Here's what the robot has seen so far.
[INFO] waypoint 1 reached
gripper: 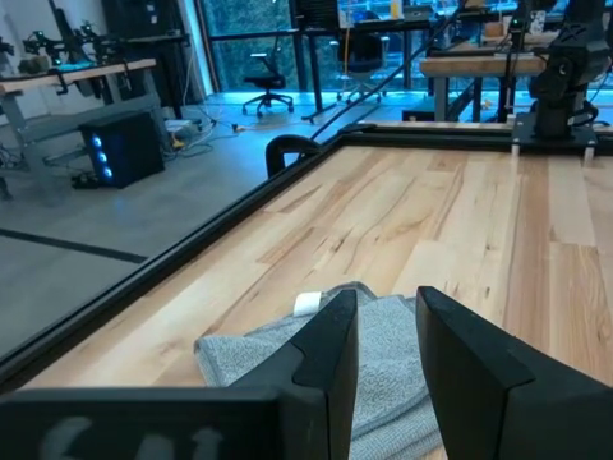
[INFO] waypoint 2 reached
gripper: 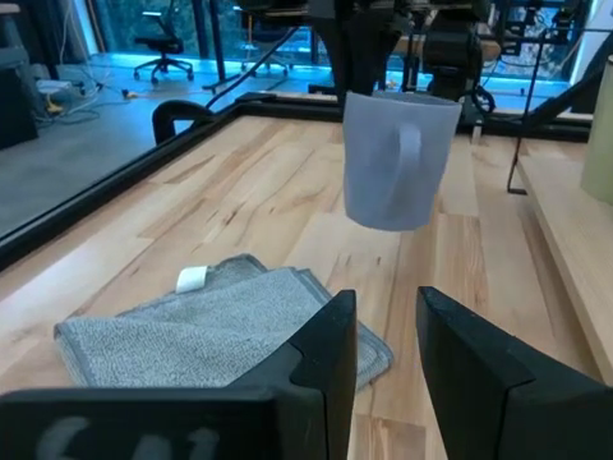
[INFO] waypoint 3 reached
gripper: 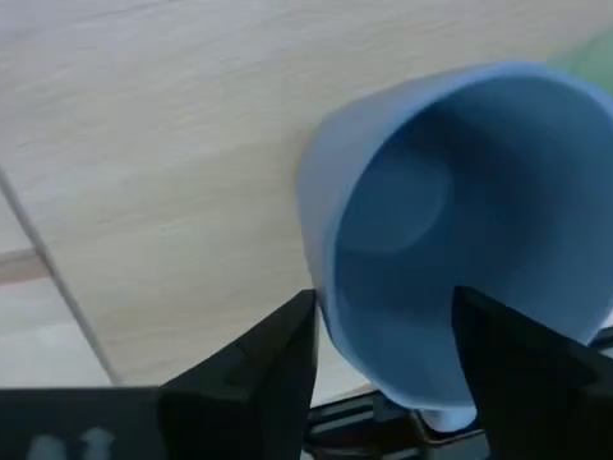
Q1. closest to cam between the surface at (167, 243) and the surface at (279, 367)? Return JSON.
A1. {"estimate": "surface at (279, 367)"}

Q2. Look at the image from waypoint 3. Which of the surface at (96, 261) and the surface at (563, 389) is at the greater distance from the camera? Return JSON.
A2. {"estimate": "surface at (96, 261)"}

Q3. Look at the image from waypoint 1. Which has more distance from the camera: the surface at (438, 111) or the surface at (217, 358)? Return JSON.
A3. {"estimate": "surface at (438, 111)"}

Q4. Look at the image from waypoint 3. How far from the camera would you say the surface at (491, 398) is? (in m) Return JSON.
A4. {"estimate_m": 0.08}

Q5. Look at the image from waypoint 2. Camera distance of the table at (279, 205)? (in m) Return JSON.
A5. {"estimate_m": 0.47}

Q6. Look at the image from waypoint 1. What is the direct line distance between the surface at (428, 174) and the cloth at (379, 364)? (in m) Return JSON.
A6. {"estimate_m": 0.42}

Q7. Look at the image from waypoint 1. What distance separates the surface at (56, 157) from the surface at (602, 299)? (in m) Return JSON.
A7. {"estimate_m": 3.78}

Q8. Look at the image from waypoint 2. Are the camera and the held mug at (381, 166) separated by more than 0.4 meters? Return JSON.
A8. {"estimate": false}

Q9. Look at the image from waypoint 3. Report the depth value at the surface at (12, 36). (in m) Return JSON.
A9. {"estimate_m": 0.19}

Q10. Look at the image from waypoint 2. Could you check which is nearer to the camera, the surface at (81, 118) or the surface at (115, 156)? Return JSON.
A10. {"estimate": "surface at (115, 156)"}

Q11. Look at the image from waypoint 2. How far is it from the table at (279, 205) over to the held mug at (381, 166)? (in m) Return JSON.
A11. {"estimate_m": 0.20}

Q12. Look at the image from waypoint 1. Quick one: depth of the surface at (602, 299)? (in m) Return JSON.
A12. {"estimate_m": 0.32}

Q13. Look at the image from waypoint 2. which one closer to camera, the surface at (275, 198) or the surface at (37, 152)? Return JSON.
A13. {"estimate": "surface at (275, 198)"}

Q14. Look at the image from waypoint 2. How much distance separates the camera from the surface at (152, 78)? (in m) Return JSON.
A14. {"estimate_m": 4.78}

